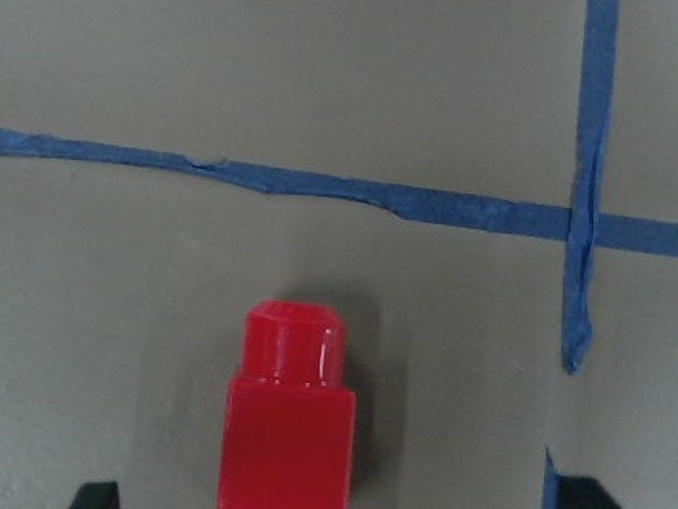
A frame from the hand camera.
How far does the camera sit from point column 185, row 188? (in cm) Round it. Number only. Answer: 20
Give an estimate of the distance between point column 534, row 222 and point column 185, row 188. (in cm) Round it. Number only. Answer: 10
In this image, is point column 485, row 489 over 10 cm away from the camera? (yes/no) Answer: Yes.
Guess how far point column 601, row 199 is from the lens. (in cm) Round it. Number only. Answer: 22
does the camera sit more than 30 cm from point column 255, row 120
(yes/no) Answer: No.
